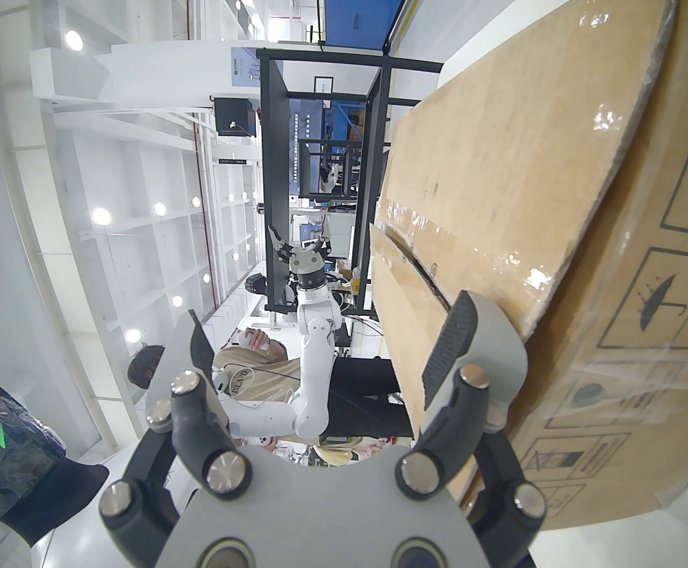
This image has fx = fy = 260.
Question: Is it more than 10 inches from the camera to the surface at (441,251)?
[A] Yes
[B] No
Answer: B

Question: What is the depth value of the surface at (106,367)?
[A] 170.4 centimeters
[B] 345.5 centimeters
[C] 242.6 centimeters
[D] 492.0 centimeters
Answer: B

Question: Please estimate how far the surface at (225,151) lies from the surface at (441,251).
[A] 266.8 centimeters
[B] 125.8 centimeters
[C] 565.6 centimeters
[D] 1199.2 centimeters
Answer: C

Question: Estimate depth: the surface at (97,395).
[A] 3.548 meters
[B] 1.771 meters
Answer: A

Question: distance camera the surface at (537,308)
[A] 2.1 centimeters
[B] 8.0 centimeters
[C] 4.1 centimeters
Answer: B

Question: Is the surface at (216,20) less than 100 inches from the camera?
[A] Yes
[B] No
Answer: B

